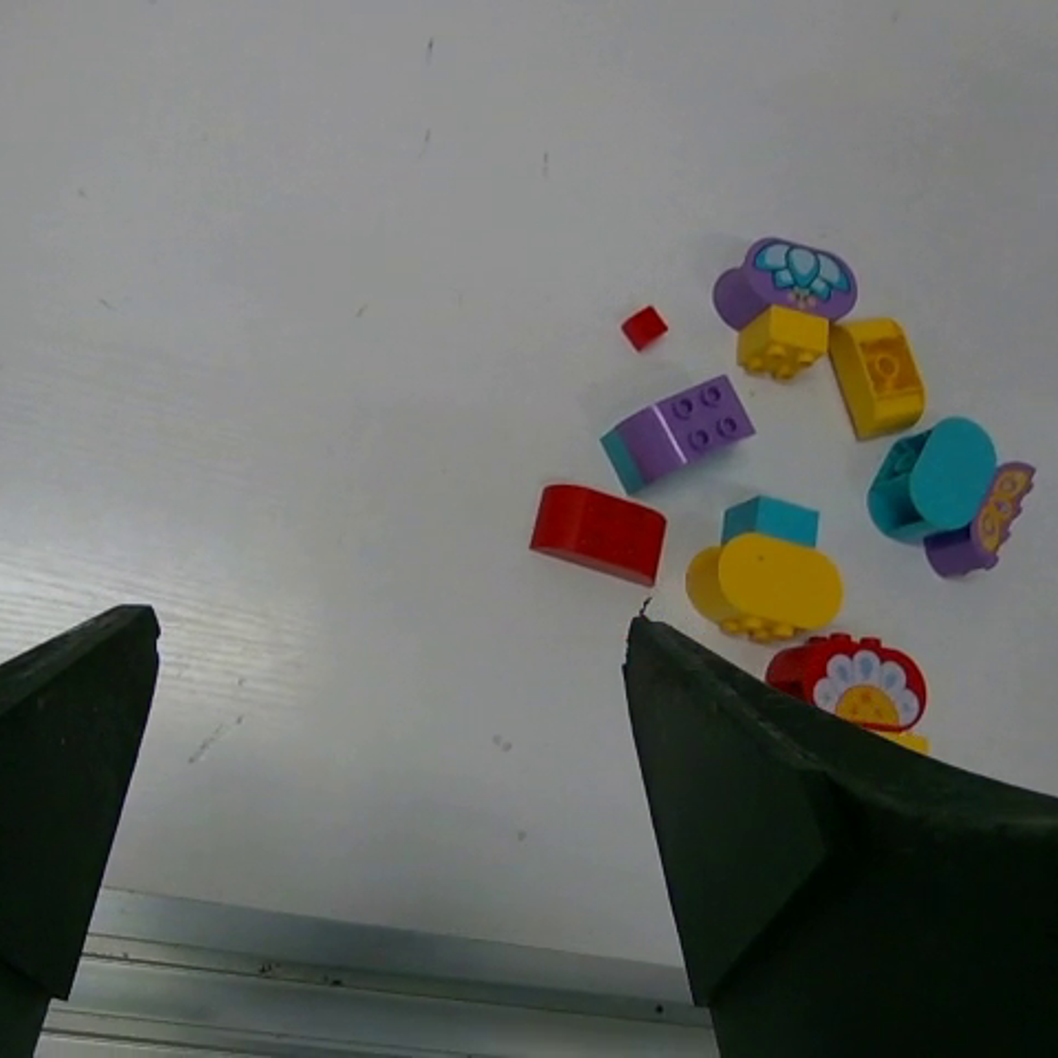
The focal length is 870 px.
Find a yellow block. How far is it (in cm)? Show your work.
Location: (873, 362)
Opposite edges: (861, 322), (896, 431)
Size in pixels = sqrt((896 - 861)^2 + (431 - 322)^2) = 114 px
Real size: about 5.9 cm
Depth = focal length * real size / size in pixels = 870 * 5.9 / 114 = 45.0 cm
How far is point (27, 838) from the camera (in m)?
0.10
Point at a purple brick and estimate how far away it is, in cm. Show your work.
Location: (708, 417)
Opposite edges: (691, 389), (720, 448)
Size in pixels = sqrt((720 - 691)^2 + (448 - 389)^2) = 66 px
Real size: about 3.0 cm
Depth = focal length * real size / size in pixels = 870 * 3.0 / 66 = 39.5 cm
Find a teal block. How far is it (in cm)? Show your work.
Location: (765, 516)
Opposite edges: (724, 519), (819, 523)
Size in pixels = sqrt((819 - 724)^2 + (523 - 519)^2) = 95 px
Real size: about 4.2 cm
Depth = focal length * real size / size in pixels = 870 * 4.2 / 95 = 38.5 cm
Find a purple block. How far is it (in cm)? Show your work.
Location: (801, 276)
Opposite edges: (715, 287), (851, 274)
Size in pixels = sqrt((851 - 715)^2 + (287 - 274)^2) = 137 px
Real size: about 6.7 cm
Depth = focal length * real size / size in pixels = 870 * 6.7 / 137 = 42.5 cm
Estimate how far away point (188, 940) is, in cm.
34.8
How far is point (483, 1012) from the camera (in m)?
0.36
